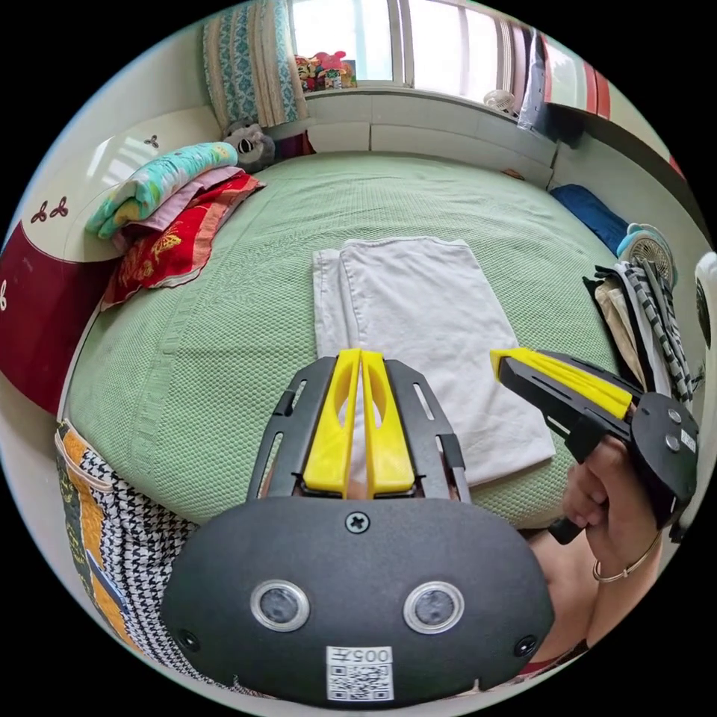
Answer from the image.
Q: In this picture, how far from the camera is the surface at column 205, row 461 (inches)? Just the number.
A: 7.8
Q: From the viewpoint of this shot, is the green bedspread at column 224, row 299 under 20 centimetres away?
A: nope
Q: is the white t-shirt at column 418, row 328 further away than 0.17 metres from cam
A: yep
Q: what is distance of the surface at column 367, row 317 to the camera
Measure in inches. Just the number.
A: 10.2
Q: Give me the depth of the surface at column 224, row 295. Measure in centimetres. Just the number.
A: 30.7
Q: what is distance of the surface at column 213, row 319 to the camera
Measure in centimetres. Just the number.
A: 28.1
